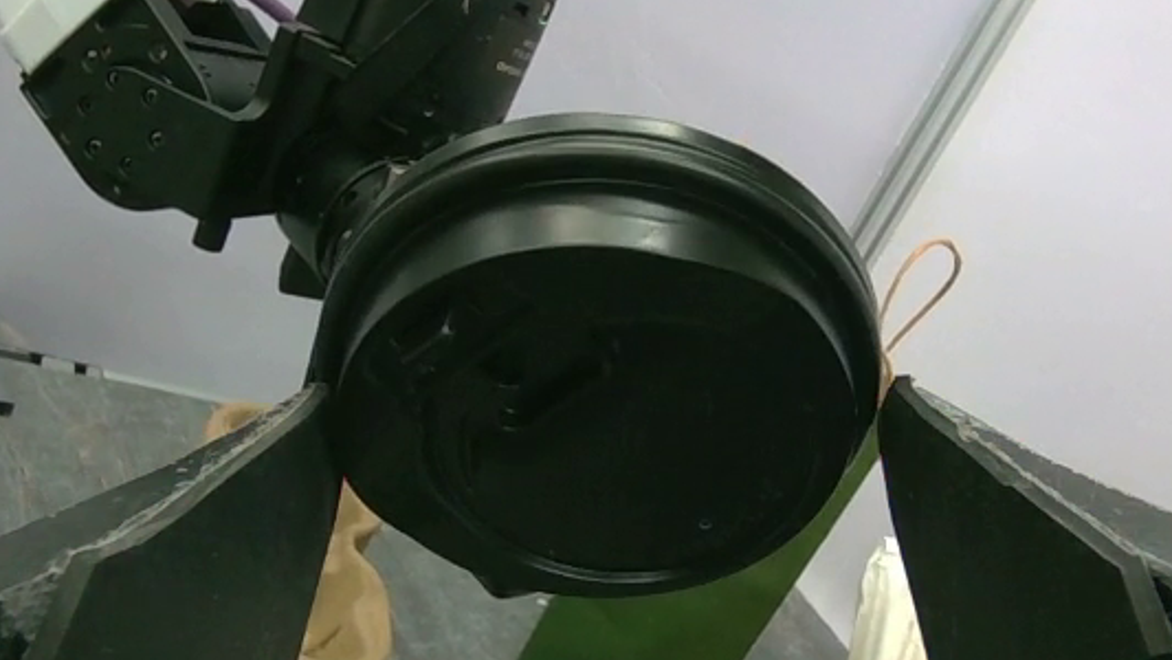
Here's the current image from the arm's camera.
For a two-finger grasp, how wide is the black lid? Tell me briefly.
The black lid is approximately 8.3 cm in width.

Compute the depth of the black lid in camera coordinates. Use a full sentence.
As far as I can tell, the black lid is 13.0 cm from the camera.

